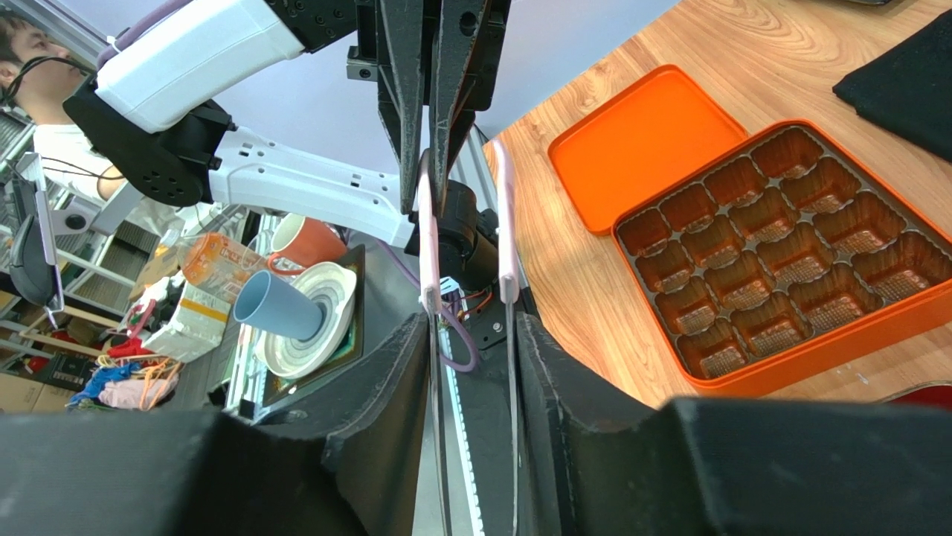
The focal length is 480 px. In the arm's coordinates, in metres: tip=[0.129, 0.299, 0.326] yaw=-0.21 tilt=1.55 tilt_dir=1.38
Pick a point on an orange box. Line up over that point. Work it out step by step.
Orange box: at (791, 263)
Spot straight below the gripper: (707, 502)
Offset right in the picture ≈ 0.114 m
Offset up in the picture ≈ 0.155 m
Picture right, in the arm's axes = (cos(yaw), sin(yaw)) = (cos(-0.21), sin(-0.21)) = (0.978, -0.208)
Picture up, in the arm's axes = (-sin(yaw), cos(yaw)) = (0.208, 0.978)
Move = offset right × picture right + offset up × picture up = 0.114 × (0.978, -0.208) + 0.155 × (0.208, 0.978) = (0.144, 0.128) m
New position = tip + move = (0.129, 0.299) + (0.144, 0.128) = (0.273, 0.427) m
Distance to move = √(0.144² + 0.128²) = 0.193 m
Lined up to begin with (within 0.02 m)? 0.193 ≥ 0.02, so no
